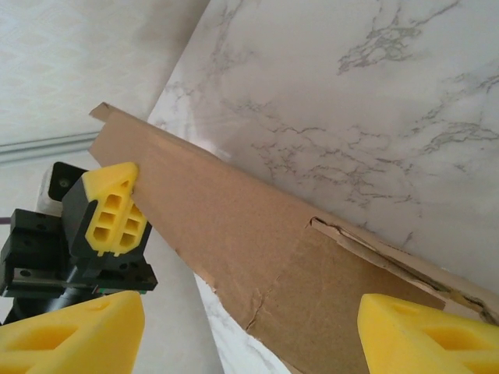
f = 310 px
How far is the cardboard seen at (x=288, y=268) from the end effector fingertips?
Roughly 0.039 meters

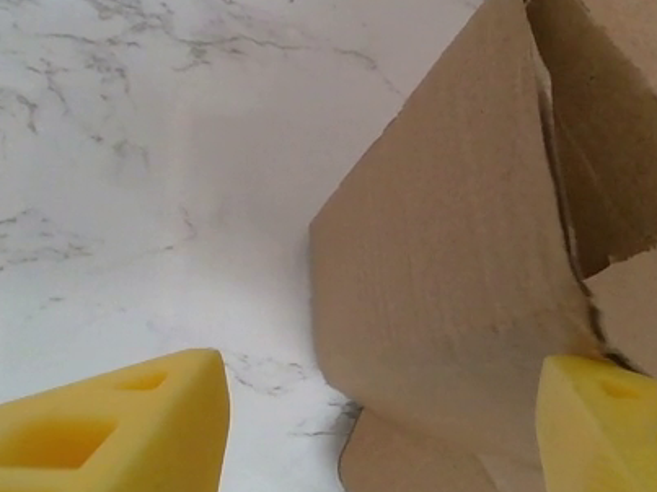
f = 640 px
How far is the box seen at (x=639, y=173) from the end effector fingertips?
Roughly 0.050 meters

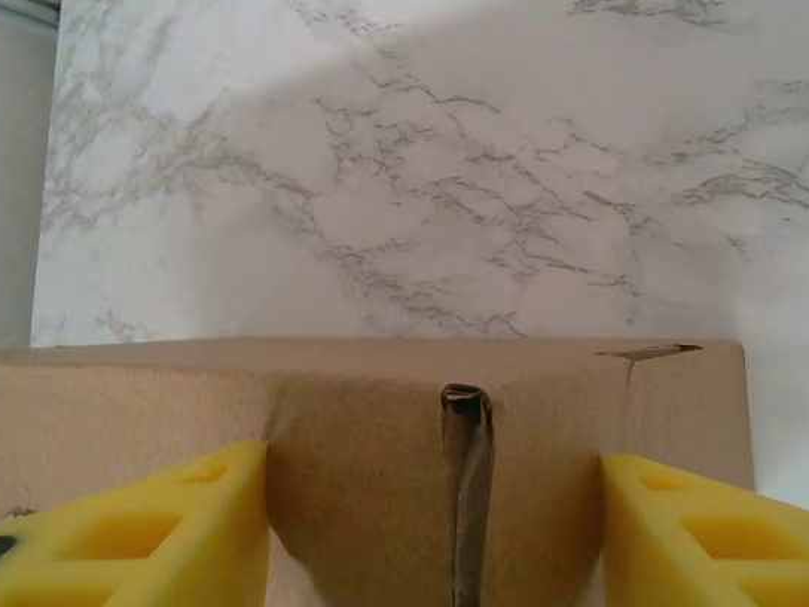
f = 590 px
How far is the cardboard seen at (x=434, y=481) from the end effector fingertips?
Roughly 0.020 meters

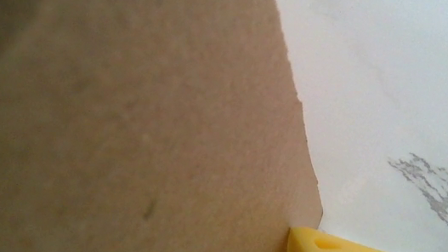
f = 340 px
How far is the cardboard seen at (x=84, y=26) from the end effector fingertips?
Roughly 0.075 meters

